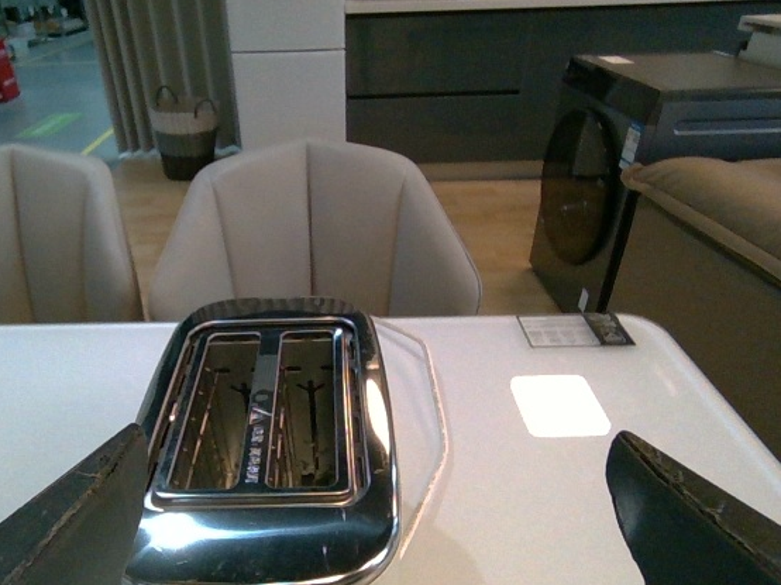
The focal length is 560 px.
[INFO] fingertips to the toaster at 258,484 along approach axis: 14 centimetres
[INFO] vertical aim offset for the toaster at 258,484, gripper frame: down 15 centimetres
[INFO] sideways alignment to the toaster at 258,484: left 5 centimetres
